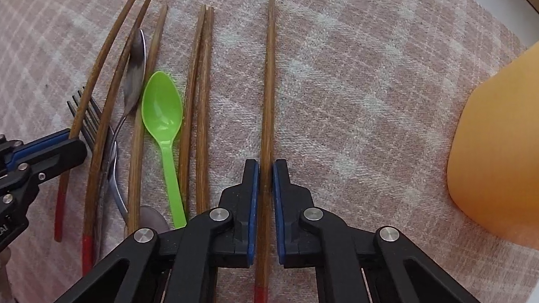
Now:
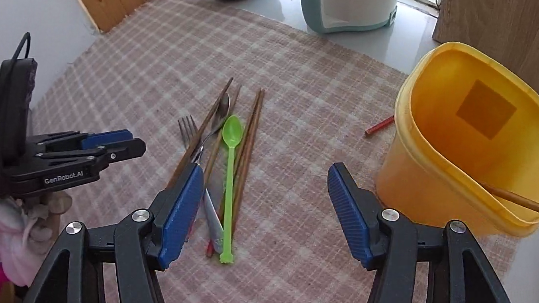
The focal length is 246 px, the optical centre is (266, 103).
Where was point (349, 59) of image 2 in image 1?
out of view
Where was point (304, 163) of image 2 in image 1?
[322, 156]
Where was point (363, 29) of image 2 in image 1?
out of view
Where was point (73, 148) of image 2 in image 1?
moved
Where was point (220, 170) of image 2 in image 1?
[157, 190]
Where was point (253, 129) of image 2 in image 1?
[202, 93]
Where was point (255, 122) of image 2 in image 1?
[204, 77]
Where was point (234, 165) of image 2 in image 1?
[179, 181]
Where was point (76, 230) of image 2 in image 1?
on the gripper
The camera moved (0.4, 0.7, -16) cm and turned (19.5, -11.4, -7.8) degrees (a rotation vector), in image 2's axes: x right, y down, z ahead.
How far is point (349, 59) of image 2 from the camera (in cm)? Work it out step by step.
Match in image 1: out of view, so can't triangulate
Depth ≈ 33.7 cm
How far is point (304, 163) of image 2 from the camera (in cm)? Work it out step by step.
Match in image 1: (322, 156)
Lens distortion: small
Without the rotation = (322, 156) rotated by (-19.5, 11.4, 7.8) degrees = (375, 276)
Shift in y = 276 − 163 = 113 px
Pixels from centre = 276 − 103 = 173 px
Depth = (focal length × move down − pixels from centre × move ahead) ÷ shift = (246 × 0.7 − 173 × (-16)) ÷ 113 = (172.2 − (-2768)) ÷ 113 = 2940.2 ÷ 113 = 26.0 cm
